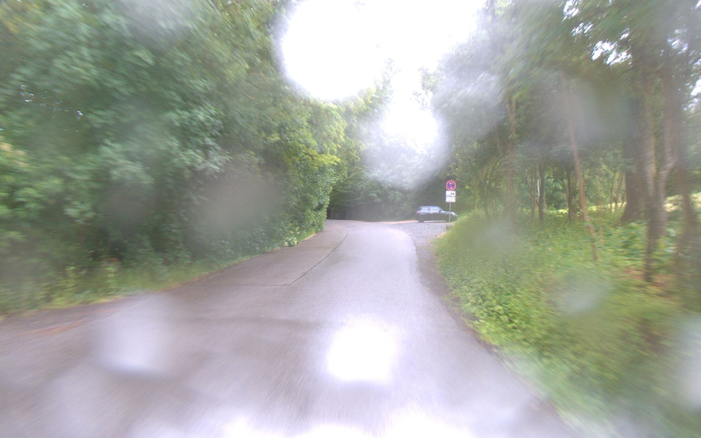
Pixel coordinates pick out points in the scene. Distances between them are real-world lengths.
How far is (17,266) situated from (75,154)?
7.71ft

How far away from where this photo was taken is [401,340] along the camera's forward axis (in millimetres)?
7988

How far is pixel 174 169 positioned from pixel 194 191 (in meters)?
3.46

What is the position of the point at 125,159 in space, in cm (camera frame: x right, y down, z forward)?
(-400, -100, 1101)

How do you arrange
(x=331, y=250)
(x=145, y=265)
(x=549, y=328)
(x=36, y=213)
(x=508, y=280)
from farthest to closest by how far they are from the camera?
1. (x=331, y=250)
2. (x=145, y=265)
3. (x=508, y=280)
4. (x=36, y=213)
5. (x=549, y=328)

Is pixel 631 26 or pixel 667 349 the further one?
pixel 667 349

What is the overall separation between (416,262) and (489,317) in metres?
8.54

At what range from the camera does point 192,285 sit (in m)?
13.9

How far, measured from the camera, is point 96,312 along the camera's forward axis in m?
10.5

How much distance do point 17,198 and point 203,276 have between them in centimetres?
548

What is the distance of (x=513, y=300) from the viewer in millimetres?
10521

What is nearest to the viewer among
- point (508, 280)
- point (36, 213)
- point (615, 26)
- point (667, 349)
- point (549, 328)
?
point (615, 26)

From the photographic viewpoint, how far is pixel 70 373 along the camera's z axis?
616 cm

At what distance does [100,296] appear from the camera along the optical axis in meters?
11.8

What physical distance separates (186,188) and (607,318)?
10.3m

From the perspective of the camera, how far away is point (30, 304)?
415 inches

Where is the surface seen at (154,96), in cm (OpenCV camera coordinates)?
(-391, -233, 1232)

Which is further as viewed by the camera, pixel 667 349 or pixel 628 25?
pixel 667 349

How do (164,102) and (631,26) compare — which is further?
(164,102)

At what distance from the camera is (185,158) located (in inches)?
471

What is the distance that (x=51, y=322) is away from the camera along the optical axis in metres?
9.80

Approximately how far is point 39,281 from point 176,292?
101 inches

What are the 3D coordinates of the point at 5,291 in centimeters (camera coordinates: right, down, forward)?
(-584, 117, 1051)
